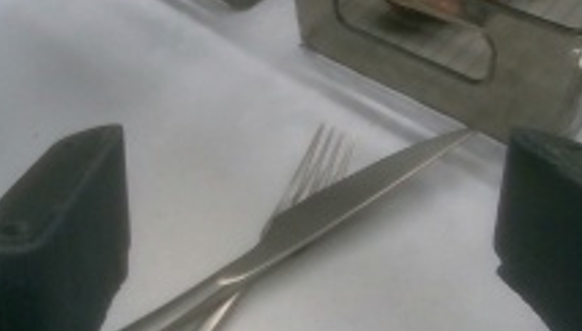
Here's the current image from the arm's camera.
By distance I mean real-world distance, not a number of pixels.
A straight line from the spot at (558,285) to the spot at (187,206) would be 21.1 centimeters long.
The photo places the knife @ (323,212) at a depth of 25.1 centimeters.
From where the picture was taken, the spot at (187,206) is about 28.1 centimeters away.
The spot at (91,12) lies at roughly 38.6 centimeters from the camera.
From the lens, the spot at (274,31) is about 35.0 centimeters away.
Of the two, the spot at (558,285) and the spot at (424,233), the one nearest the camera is the spot at (558,285).
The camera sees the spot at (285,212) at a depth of 25.7 centimeters.
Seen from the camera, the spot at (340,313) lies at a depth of 24.1 centimeters.
